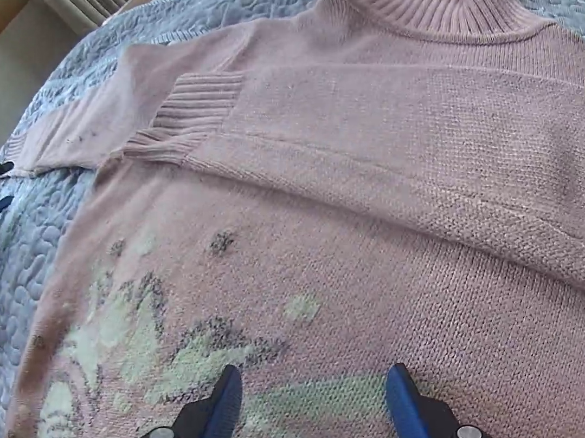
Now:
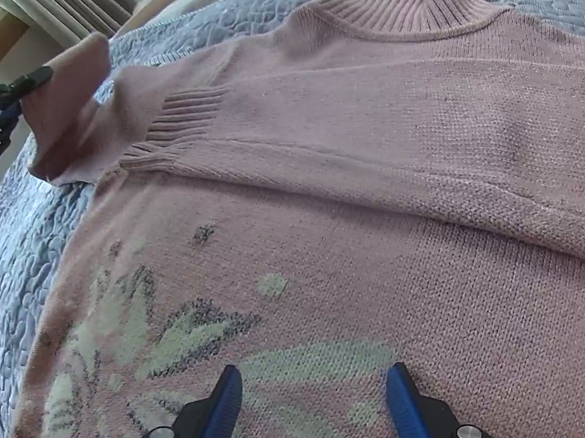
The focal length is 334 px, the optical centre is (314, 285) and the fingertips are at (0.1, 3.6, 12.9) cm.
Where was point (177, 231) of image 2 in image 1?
[190, 236]
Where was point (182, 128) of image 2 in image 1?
[194, 116]
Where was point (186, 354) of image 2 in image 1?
[204, 381]
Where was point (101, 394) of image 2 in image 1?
[105, 414]
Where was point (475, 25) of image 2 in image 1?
[519, 35]
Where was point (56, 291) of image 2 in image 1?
[51, 290]
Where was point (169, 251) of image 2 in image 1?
[182, 258]
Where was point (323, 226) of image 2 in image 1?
[360, 245]
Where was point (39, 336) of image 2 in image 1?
[33, 338]
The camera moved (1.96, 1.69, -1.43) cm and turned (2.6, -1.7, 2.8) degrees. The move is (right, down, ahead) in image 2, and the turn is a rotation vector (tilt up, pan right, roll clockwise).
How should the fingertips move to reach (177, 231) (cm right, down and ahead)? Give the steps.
In image 1: (190, 236)
Lens distortion: small
Corrected for the turn = (190, 236) rotated by (-2.6, 1.7, -2.8) degrees = (200, 258)
Shift in y = 258 - 231 = 27 px
Pixels from centre = 258 - 285 = -27 px
Depth = (focal length × move down - pixels from centre × move ahead) / shift = (334 × 1.69 - (-27) × (-1.43)) / 27 = (564.46 - 38.61) / 27 = 525.85 / 27 = 19.5 cm
Right of the camera ≈ -8.5 cm
Down from the camera ≈ -3.4 cm
From the fingertips = (right, down, depth) - fingertips = (-8.5, -3.4, 19.5) - (0.1, 3.6, 12.9) = (-8.6, -7.0, 6.6) cm
Between the fingers? no
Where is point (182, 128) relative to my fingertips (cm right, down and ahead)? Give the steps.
In image 1: (194, 116)
Lens distortion: too large to triangulate
Estimated depth ≈ 23.5 cm
Right of the camera ≈ -10.8 cm
Down from the camera ≈ -12.8 cm
From the fingertips = (right, down, depth) - fingertips = (-10.8, -12.8, 23.5) - (0.1, 3.6, 12.9) = (-10.9, -16.4, 10.6) cm
Between the fingers? no
